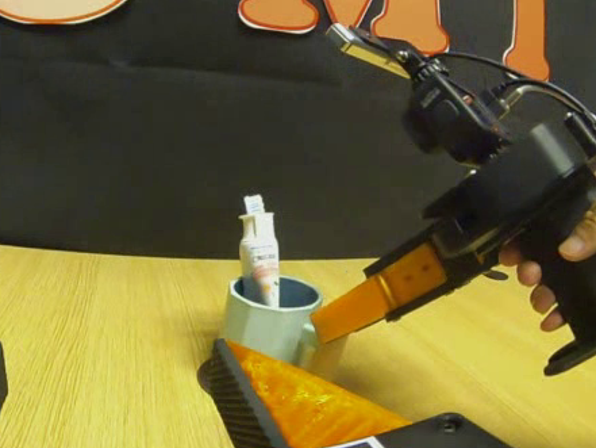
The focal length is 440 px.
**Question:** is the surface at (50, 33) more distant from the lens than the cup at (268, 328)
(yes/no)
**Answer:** Yes.

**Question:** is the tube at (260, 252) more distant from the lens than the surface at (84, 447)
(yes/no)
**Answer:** Yes.

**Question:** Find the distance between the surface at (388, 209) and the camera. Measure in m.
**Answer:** 0.816m.

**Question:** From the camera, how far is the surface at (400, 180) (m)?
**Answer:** 0.801m.

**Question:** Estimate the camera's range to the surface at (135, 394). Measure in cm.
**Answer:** 34.2cm.

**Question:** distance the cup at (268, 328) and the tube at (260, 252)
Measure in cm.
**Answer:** 7.5cm.

